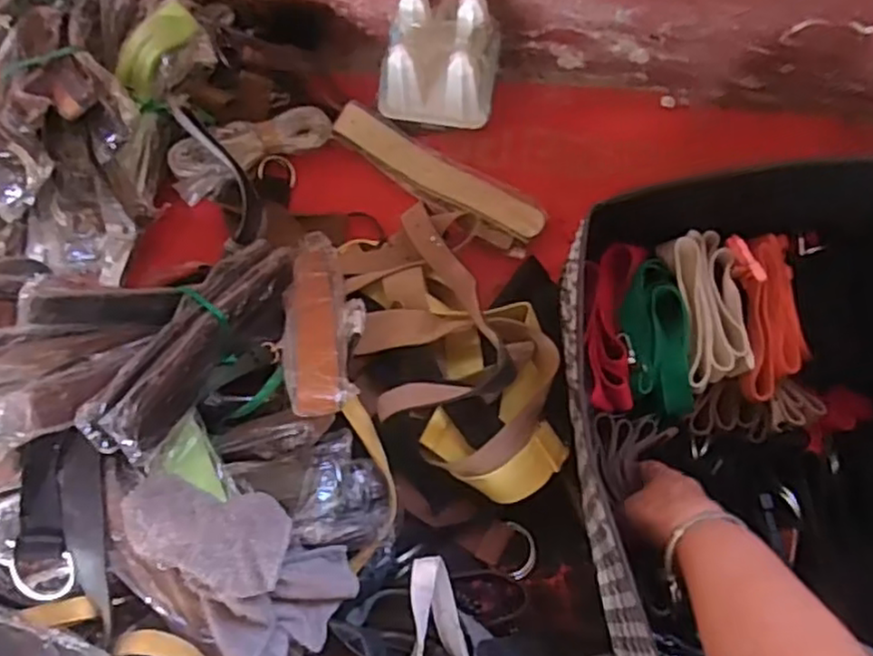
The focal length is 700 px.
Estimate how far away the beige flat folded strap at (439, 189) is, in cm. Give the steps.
Edges: (335, 121), (537, 236)
Actual span ≈ 25.4 cm
Span in pixels = √((537 - 335)² + (236 - 121)²) = 232 px
Depth = focal length · actual span / span in pixels = 700 · 25.4 / 232 = 76.6 cm
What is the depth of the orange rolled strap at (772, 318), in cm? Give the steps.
Edges: (752, 238), (769, 400)
Actual span ≈ 15.1 cm
Span in pixels = √((769 - 752)² + (400 - 238)²) = 163 px
Depth = focal length · actual span / span in pixels = 700 · 15.1 / 163 = 64.8 cm
